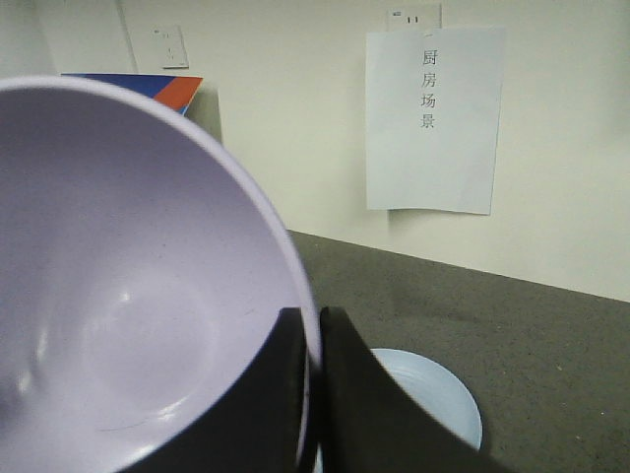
Operator: How far does the camera sit from the surface at x=420, y=76, in centimetres? Return JSON.
Robot: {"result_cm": 76.8}
Operator: The surface at x=23, y=364 from the surface at x=183, y=153, distance, in centimetres? Return JSON.
Robot: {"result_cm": 9.3}
Operator: Where along the depth axis is the surface at x=599, y=167, counting from the camera, in centimetres? Return JSON.
Robot: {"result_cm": 70.7}
Operator: Find the distance between the surface at x=496, y=296 and the camera. (in centimetres) Return JSON.
Robot: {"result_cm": 80.3}
